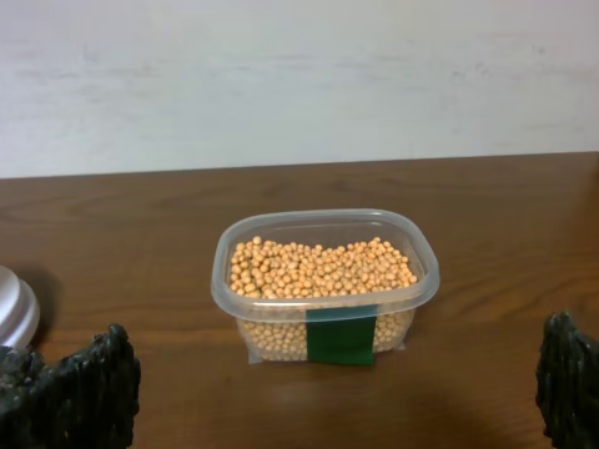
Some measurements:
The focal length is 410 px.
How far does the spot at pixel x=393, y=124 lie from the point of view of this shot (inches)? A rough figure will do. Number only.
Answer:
24
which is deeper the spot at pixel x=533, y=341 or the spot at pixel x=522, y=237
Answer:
spot at pixel x=522, y=237
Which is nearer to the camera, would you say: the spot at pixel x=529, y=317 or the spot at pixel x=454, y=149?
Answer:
spot at pixel x=529, y=317
